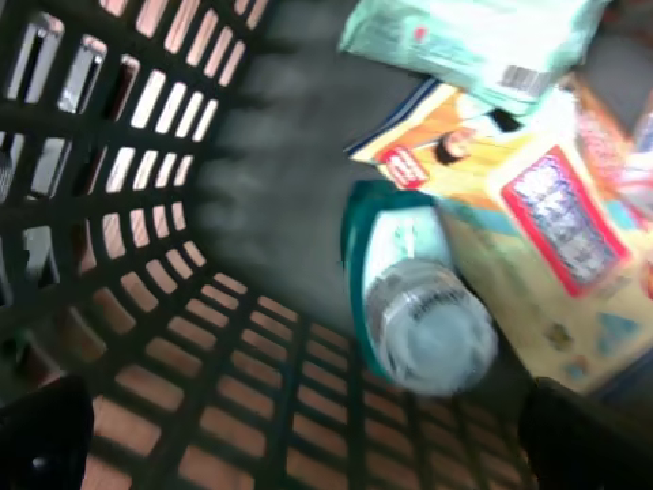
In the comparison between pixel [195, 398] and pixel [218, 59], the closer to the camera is pixel [195, 398].
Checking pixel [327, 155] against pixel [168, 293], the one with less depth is pixel [168, 293].
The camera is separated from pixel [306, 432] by 0.190m.
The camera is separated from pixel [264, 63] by 0.269m.
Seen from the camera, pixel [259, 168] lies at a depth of 0.282m.
